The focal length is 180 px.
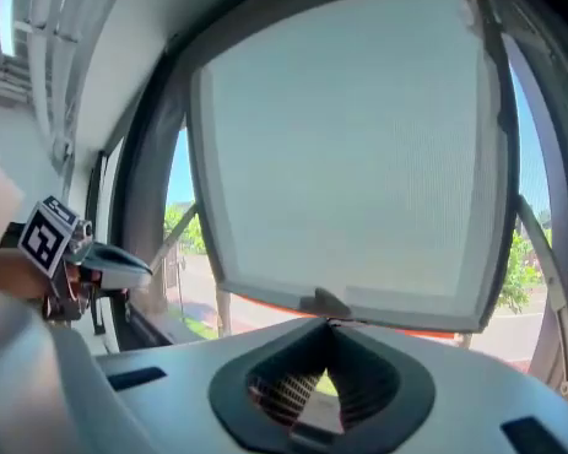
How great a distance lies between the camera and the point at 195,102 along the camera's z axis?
519 mm

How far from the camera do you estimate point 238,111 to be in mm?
469

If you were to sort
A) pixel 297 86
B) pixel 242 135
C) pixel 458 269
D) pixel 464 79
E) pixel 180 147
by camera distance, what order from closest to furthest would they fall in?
1. pixel 464 79
2. pixel 458 269
3. pixel 297 86
4. pixel 242 135
5. pixel 180 147

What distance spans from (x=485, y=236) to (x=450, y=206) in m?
0.092

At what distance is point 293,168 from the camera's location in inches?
16.64

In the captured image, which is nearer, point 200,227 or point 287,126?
point 287,126

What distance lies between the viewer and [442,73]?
0.648 feet

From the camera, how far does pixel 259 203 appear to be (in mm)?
505

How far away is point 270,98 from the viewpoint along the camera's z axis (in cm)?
40.9

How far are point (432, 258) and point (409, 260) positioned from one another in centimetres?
5.0

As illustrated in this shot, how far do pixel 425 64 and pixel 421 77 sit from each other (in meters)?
0.031

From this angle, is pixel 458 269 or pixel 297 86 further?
pixel 297 86

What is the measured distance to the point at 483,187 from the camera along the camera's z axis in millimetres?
205

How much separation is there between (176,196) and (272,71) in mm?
450

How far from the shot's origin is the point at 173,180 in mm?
553

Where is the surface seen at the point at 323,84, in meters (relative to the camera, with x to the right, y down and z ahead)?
(0.070, -0.307, 0.332)

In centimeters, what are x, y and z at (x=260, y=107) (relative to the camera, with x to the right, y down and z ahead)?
(-7.0, -29.9, 42.9)

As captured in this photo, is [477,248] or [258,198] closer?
[477,248]

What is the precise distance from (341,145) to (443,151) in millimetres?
200

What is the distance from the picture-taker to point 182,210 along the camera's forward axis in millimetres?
575

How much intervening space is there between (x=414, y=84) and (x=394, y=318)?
0.503 meters

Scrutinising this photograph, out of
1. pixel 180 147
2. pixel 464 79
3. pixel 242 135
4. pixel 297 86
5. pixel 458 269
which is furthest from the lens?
pixel 180 147

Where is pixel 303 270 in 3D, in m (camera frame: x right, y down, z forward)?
(0.050, 0.116, 0.484)
